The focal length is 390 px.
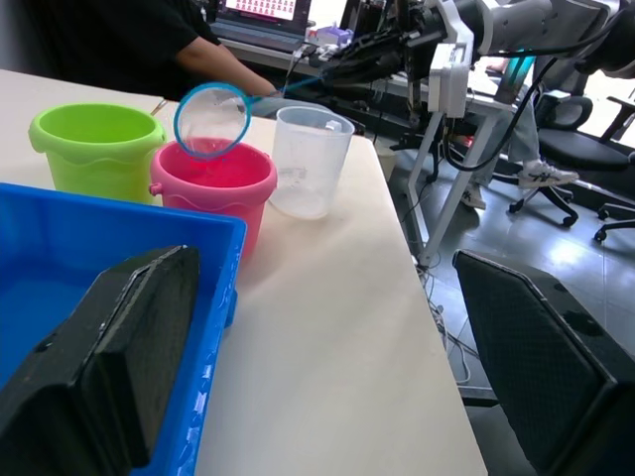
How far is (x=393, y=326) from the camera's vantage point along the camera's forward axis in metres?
0.33

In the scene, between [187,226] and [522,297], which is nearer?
[522,297]

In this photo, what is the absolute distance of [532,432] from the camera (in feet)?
0.23

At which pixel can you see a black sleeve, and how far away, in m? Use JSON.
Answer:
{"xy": [178, 46], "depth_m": 0.895}

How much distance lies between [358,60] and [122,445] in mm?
370

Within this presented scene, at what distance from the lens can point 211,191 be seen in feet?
0.99

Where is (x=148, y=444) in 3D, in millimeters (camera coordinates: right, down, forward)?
(-29, 36, 68)

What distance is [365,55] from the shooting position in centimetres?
35.7

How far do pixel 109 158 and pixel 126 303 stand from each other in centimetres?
31.2

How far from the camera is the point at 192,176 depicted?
365 mm

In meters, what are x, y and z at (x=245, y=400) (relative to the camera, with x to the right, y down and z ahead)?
(-0.042, 0.101, 0.248)

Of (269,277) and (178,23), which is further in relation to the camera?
(178,23)

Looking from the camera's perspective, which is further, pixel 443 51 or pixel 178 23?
pixel 178 23

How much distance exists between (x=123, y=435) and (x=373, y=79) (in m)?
0.38

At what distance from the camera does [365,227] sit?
457 millimetres

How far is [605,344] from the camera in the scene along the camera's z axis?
0.201ft

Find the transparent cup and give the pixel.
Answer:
(310, 160)

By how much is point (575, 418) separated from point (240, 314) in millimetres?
269

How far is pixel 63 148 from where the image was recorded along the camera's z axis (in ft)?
1.05
